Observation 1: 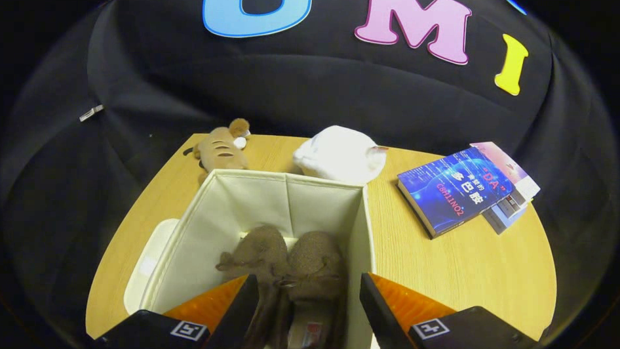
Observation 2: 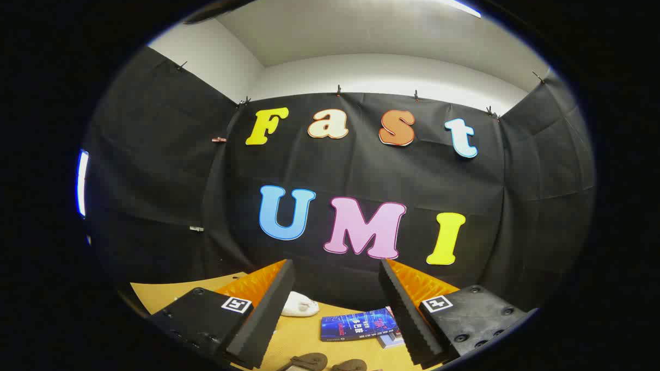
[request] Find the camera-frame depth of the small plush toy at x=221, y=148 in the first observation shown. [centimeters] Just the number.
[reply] 47.9
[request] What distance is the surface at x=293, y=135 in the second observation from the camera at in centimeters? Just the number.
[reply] 100.4
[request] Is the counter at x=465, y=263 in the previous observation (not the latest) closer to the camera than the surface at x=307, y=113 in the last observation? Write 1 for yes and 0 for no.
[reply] 1
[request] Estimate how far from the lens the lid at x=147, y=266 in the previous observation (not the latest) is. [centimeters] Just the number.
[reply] 30.2
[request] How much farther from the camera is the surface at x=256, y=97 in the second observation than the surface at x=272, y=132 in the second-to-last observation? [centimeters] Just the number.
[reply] 76.8
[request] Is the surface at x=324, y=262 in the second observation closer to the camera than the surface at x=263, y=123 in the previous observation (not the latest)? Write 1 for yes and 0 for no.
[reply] 0
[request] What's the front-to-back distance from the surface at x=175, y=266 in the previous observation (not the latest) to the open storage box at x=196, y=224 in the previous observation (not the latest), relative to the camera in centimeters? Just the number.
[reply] 4.8
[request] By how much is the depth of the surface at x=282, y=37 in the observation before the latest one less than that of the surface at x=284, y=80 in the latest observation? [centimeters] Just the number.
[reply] 95.2
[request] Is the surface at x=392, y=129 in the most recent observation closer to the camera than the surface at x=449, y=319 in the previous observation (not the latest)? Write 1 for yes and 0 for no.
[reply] 0
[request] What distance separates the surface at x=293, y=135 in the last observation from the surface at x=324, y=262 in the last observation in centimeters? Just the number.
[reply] 81.6
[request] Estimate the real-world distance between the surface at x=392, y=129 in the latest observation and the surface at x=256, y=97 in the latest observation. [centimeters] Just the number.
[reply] 134.6
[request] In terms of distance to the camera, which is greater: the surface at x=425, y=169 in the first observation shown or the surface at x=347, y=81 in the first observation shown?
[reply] surface at x=347, y=81 in the first observation shown
